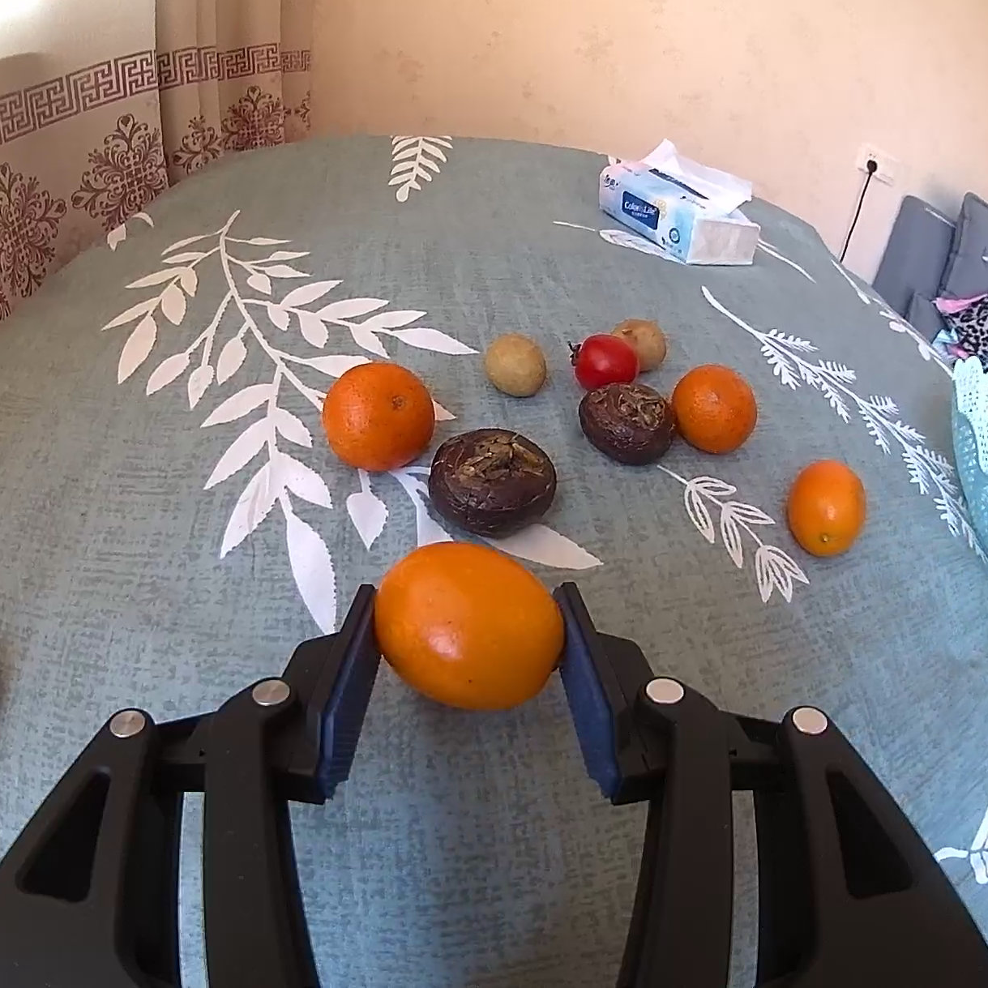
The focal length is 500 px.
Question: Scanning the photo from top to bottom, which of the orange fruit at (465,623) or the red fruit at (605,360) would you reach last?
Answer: the orange fruit

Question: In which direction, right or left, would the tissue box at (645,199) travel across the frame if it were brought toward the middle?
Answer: left

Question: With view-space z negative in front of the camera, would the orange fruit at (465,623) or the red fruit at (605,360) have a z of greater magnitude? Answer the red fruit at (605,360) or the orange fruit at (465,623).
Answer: the red fruit

